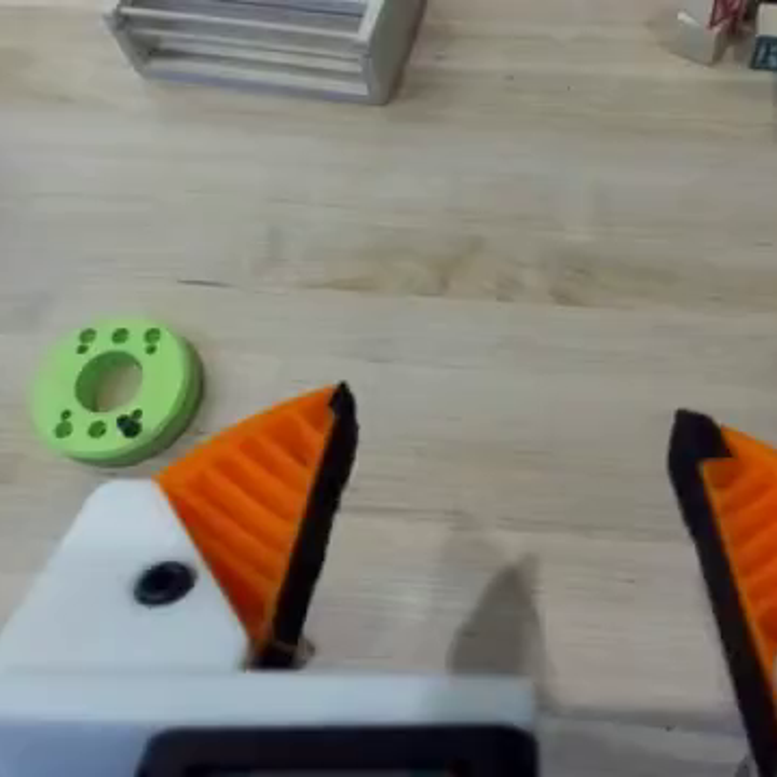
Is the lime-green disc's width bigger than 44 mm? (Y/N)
Y

